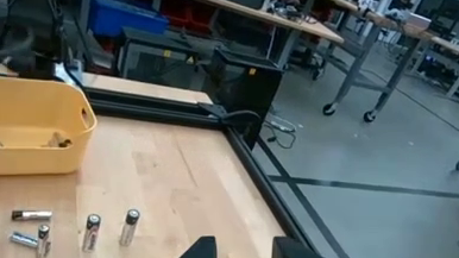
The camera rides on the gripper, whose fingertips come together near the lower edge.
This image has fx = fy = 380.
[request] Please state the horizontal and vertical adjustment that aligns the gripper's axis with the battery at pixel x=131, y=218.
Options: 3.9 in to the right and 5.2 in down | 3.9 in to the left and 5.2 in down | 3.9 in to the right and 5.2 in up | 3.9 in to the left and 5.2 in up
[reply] 3.9 in to the left and 5.2 in down
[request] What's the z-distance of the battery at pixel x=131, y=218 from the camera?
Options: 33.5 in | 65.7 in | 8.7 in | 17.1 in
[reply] 17.1 in
